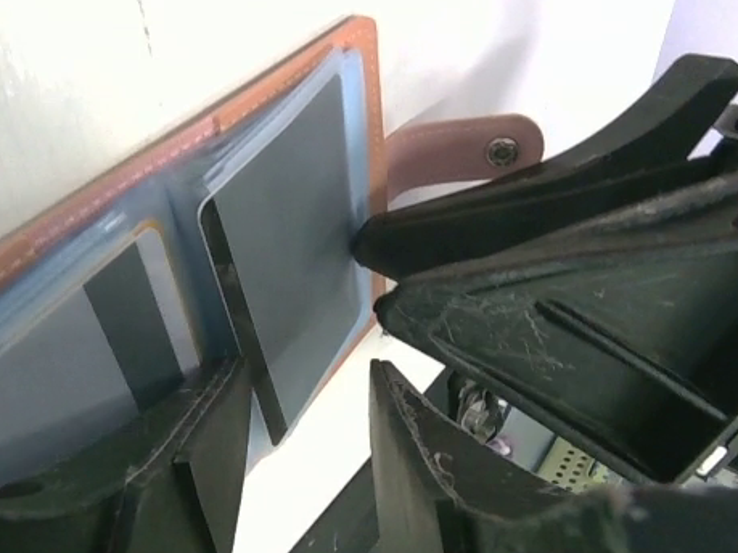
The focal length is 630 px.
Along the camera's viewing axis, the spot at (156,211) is 11.7 cm out.
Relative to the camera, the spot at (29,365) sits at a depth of 10.1 cm.
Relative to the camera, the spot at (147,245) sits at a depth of 11.7 cm.
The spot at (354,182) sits 17.2 cm from the camera.
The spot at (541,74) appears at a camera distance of 29.3 cm.
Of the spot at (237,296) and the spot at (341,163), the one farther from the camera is the spot at (341,163).
